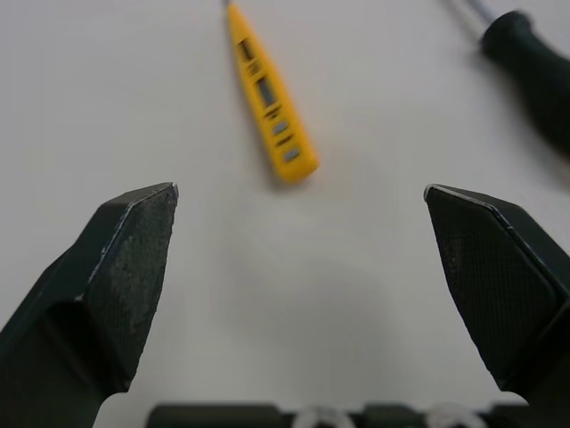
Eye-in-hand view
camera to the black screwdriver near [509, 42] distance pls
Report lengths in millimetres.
about 158 mm
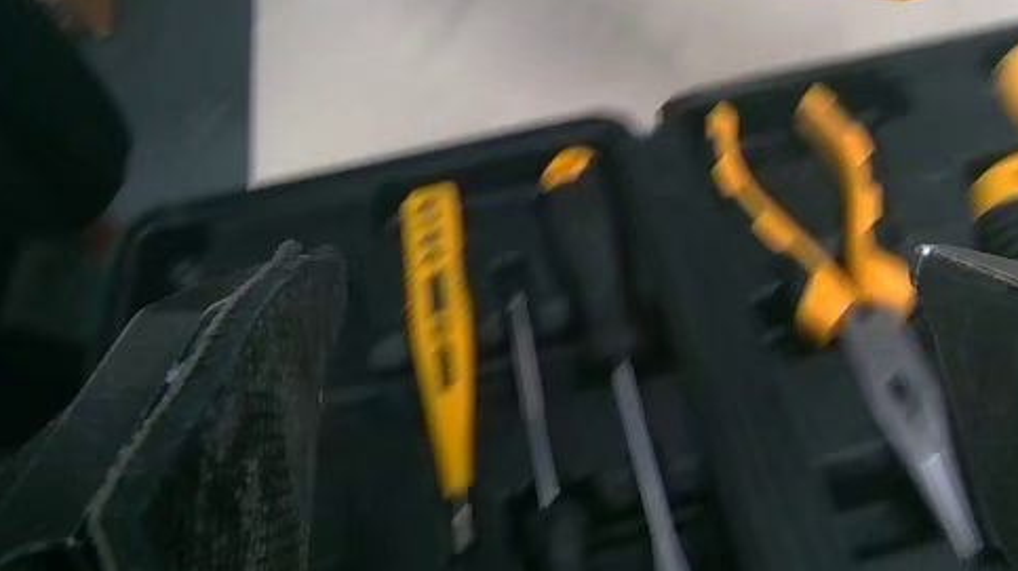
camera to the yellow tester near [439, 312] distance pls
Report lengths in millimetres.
about 255 mm
